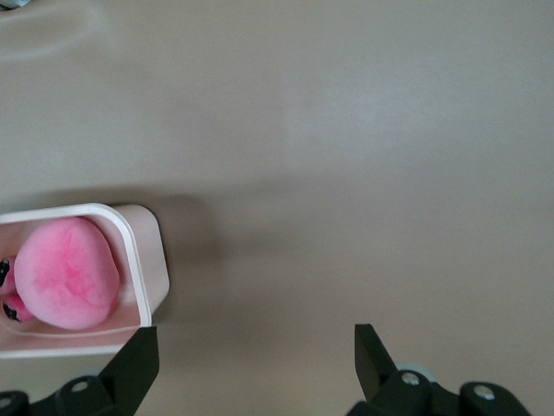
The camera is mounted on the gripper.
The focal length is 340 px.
[INFO] distance camera to the spot at 193,300: 65cm
[INFO] closer to viewer the spot at 332,341 vs the spot at 512,81: the spot at 512,81
[INFO] the spot at 342,151 depth value: 57cm
[INFO] the spot at 112,46 camera distance: 58cm
[INFO] camera-to-spot at 311,87 distance: 55cm
[INFO] the spot at 112,249 camera depth: 57cm
[INFO] 3D dist the spot at 112,46 to the spot at 332,341: 67cm
